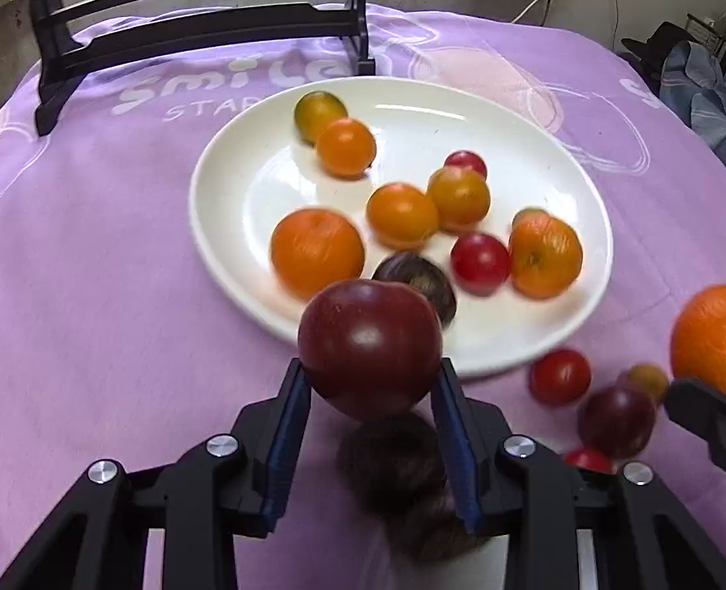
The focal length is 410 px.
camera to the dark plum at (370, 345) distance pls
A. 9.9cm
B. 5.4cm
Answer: A
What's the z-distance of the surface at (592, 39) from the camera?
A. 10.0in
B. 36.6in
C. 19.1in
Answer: B
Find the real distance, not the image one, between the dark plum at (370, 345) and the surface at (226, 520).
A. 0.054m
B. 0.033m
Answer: A
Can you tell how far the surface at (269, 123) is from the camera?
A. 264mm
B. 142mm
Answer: A
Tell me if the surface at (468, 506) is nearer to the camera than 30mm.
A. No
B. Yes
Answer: A
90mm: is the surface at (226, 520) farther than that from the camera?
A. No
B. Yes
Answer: A
